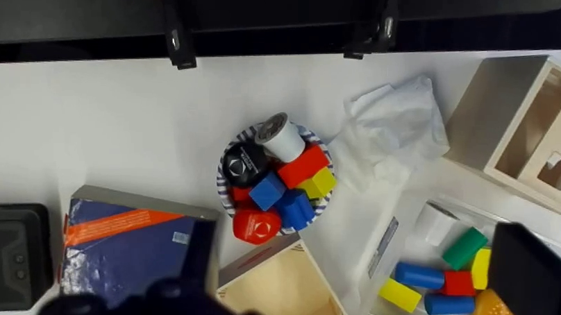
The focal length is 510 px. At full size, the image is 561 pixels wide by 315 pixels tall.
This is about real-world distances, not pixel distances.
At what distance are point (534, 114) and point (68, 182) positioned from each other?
22.86 inches

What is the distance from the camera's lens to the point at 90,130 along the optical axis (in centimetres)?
65.0

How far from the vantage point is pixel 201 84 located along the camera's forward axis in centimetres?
65.7

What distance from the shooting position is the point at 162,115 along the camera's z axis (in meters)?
0.658

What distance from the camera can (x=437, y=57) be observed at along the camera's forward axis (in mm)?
687

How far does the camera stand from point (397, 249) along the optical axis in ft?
2.280

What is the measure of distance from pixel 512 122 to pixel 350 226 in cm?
24.9

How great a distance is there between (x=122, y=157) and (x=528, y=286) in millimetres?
590

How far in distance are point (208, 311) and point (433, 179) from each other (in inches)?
25.57

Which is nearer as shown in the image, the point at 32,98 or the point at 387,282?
the point at 32,98

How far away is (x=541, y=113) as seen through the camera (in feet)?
1.973

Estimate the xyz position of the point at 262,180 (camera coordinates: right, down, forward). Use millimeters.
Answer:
(-22, 27, 594)

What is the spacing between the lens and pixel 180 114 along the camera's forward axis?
0.661m

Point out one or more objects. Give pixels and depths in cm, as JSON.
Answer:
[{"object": "open wooden box", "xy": [288, 286], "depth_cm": 71.4}, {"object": "wooden shape box", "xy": [559, 139], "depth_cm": 58.4}, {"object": "cloth", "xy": [396, 123], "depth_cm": 63.9}]

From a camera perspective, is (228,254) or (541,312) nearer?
(541,312)

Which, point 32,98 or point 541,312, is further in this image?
point 32,98

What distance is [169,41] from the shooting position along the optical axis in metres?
0.466

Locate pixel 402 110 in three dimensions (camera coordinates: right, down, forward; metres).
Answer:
(0.151, -0.058, 0.646)
